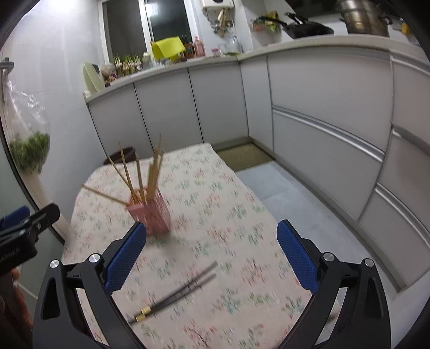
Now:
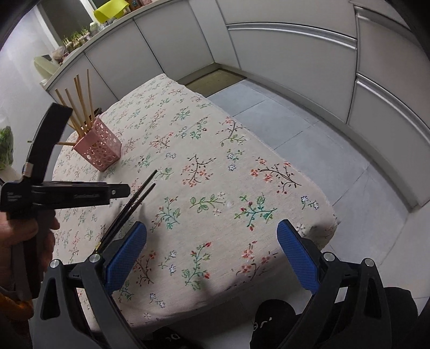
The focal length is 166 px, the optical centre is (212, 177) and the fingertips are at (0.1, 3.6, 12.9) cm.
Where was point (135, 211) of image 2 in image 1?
[194, 293]
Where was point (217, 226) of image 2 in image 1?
[268, 315]
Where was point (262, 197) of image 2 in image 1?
[299, 298]
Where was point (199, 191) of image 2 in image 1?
[257, 289]
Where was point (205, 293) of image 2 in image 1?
out of view
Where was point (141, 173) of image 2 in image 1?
[200, 260]
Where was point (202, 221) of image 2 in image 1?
[257, 310]
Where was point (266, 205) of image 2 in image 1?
[302, 303]
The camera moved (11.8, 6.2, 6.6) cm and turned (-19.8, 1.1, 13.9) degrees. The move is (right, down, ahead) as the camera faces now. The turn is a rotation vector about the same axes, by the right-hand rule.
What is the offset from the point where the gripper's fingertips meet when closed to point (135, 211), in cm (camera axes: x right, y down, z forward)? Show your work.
Same point in image 1: (194, 293)
Lens distortion: too large to triangulate
Estimated depth ≈ 22.7 cm
Right of the camera ≈ -11.6 cm
Down from the camera ≈ 5.2 cm
Offset = (right, down, depth) - fingertips = (-11.6, 5.2, 22.7) - (0.1, 3.6, 12.9) = (-11.7, 1.6, 9.8) cm
Between the fingers? no
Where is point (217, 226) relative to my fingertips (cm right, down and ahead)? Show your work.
Same point in image 1: (268, 315)
Lens distortion: too large to triangulate
Estimated depth ≈ 17.1 cm
Right of the camera ≈ 0.6 cm
Down from the camera ≈ 5.3 cm
Offset = (right, down, depth) - fingertips = (0.6, 5.3, 17.1) - (0.1, 3.6, 12.9) = (0.5, 1.7, 4.2) cm
Between the fingers? no
